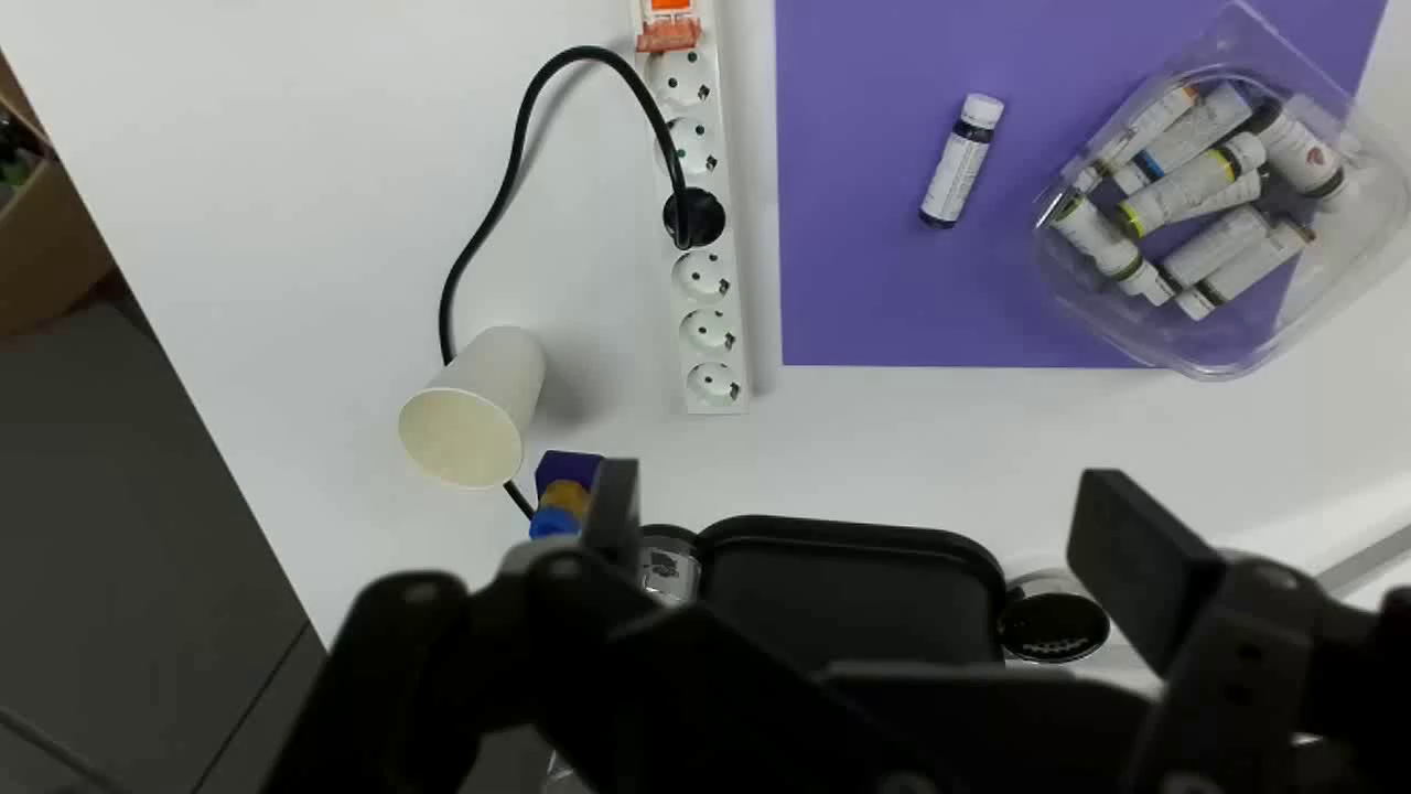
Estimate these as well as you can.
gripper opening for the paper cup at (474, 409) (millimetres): 74
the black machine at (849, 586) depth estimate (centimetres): 66.5
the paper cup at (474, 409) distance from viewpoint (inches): 21.3
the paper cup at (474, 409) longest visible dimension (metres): 0.120
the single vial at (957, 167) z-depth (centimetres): 48.5
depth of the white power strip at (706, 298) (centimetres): 54.8
